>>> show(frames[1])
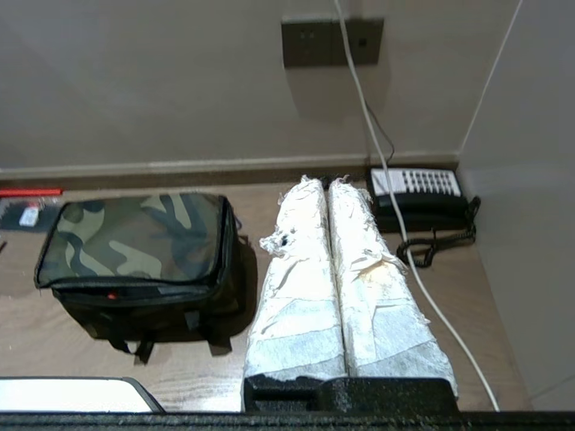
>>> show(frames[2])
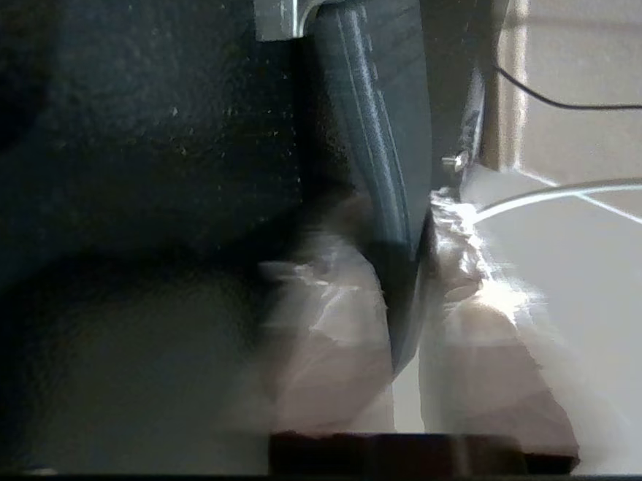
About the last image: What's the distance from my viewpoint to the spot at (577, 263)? The spot at (577, 263) appears at a camera distance of 0.467 m.
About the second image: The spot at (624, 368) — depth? The range from the camera to the spot at (624, 368) is 0.415 m.
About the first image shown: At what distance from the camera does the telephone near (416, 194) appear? The depth of the telephone near (416, 194) is 0.840 m.
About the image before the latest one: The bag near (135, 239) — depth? The depth at the bag near (135, 239) is 0.678 m.
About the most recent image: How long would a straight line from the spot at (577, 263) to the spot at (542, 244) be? The spot at (577, 263) and the spot at (542, 244) sit about 0.040 m from each other.
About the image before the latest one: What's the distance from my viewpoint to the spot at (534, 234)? Judging by eye, the spot at (534, 234) is 0.618 m from the camera.
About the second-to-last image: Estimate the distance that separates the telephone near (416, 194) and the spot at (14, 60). The distance from the telephone near (416, 194) to the spot at (14, 60) is 0.832 m.
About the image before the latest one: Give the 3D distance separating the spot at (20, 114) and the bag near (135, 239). The Euclidean distance from the spot at (20, 114) to the bag near (135, 239) measures 0.415 m.
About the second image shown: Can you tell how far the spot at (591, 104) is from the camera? The spot at (591, 104) has a depth from the camera of 0.404 m.
